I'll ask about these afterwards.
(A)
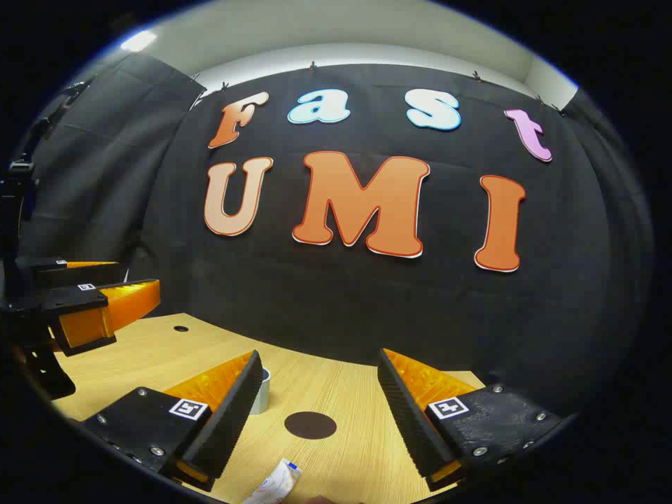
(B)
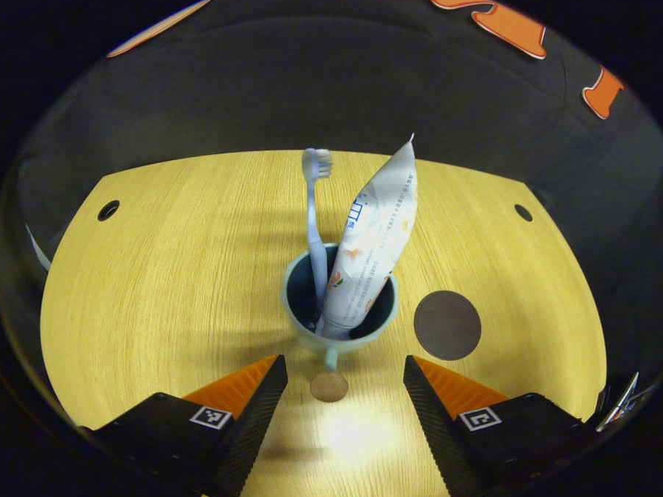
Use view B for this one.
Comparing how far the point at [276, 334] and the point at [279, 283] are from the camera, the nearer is the point at [276, 334].
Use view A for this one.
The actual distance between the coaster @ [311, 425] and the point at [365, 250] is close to 18.9 inches.
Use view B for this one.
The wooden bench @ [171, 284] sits 9.9 inches from the camera.
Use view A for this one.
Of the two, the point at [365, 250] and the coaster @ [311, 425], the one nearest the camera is the coaster @ [311, 425].
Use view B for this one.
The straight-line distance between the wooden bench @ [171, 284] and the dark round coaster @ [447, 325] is 14.1 inches.
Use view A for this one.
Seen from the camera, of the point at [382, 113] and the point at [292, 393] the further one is the point at [382, 113].
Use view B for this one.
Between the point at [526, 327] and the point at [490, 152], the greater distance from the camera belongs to the point at [490, 152].
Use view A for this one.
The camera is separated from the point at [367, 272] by 22.6 inches.
